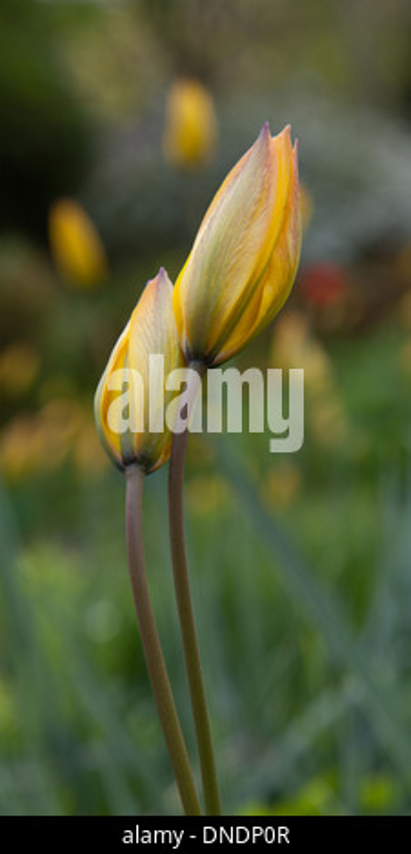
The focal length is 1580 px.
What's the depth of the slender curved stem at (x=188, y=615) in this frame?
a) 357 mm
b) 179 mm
a
